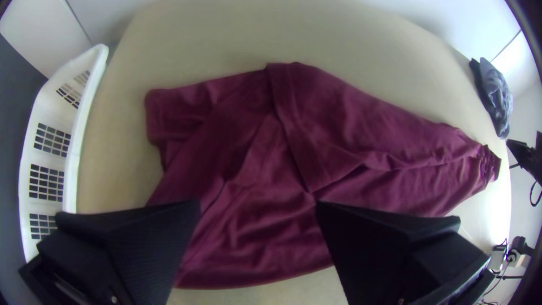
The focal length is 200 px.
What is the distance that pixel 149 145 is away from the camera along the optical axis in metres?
0.217

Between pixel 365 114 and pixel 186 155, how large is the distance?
212mm

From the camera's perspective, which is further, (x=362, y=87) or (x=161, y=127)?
(x=362, y=87)

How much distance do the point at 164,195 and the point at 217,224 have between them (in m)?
0.063

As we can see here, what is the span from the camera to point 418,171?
200 millimetres

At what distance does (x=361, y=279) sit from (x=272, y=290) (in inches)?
6.07

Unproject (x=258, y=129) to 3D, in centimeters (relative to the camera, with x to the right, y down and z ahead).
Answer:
(0.1, -2.7, 19.4)

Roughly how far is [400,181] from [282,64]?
20.8cm

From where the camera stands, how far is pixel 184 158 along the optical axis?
19.5 centimetres

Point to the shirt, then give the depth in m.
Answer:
[362, 125], 0.201 m

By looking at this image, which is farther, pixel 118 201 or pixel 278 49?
pixel 278 49

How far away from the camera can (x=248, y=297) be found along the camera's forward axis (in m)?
0.175

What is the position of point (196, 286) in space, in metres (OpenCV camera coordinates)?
(-0.068, 0.144, 0.173)

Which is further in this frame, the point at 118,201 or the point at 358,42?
the point at 358,42

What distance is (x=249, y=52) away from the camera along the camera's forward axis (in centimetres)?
25.1

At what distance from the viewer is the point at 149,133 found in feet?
0.699

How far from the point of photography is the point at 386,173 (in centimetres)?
19.4

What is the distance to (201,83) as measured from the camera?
0.229 m
